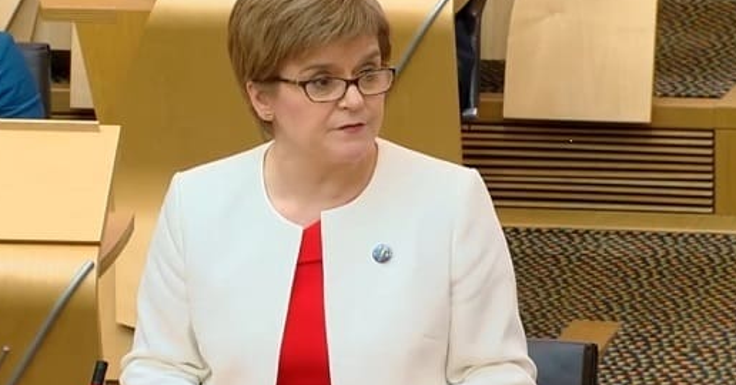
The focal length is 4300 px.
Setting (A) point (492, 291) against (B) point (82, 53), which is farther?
(B) point (82, 53)

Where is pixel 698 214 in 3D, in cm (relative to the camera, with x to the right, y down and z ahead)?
(85, 6, 1115)

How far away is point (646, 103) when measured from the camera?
11.1m

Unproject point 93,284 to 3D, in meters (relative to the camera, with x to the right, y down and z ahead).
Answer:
(-0.41, 0.14, 6.36)

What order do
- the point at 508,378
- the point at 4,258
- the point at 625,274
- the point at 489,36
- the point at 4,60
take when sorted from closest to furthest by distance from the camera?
the point at 508,378, the point at 4,258, the point at 4,60, the point at 625,274, the point at 489,36

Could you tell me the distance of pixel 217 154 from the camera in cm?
967

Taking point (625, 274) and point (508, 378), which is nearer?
point (508, 378)

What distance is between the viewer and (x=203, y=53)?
31.5 ft

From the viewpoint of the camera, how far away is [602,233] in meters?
11.2

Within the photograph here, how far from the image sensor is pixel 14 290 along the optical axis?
642 centimetres

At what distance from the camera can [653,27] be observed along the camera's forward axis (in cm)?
1123

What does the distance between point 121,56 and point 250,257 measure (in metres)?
4.81

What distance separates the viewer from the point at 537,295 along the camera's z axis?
10.2 m

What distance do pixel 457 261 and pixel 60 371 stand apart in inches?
51.6

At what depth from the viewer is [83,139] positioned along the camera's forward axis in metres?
6.59

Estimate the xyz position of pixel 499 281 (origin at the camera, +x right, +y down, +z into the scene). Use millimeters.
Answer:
(162, 110, 5292)

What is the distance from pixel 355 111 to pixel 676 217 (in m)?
6.06

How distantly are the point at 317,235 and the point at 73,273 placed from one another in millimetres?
1101

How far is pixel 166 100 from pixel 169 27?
6.8 inches

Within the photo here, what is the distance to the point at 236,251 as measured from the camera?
5.38 meters

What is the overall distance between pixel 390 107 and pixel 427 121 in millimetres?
89

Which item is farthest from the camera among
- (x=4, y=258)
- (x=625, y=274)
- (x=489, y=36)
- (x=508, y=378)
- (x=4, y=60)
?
(x=489, y=36)
